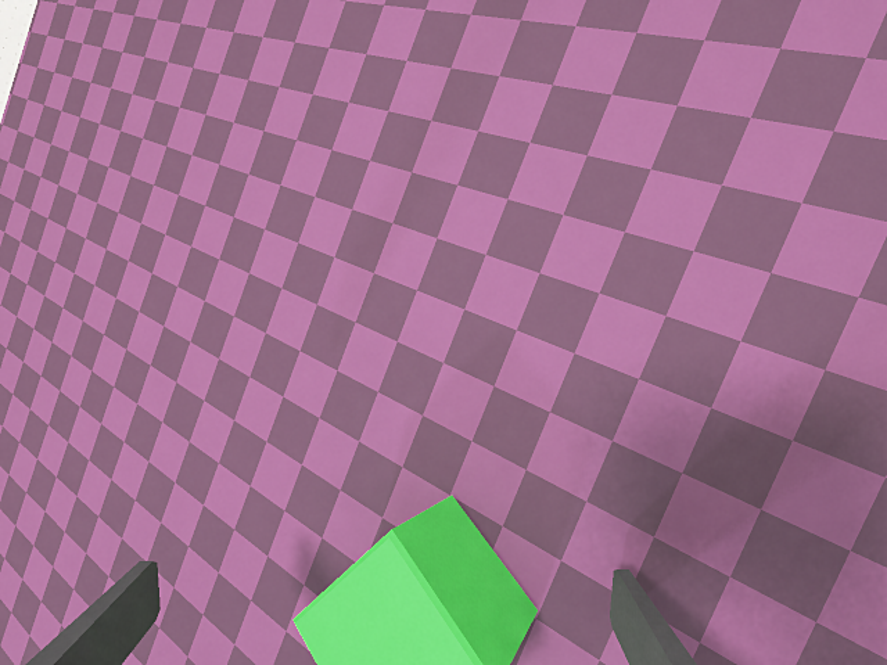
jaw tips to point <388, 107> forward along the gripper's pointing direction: 0.061 m.
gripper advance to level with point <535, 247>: 0.031 m.
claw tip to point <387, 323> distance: 0.070 m.
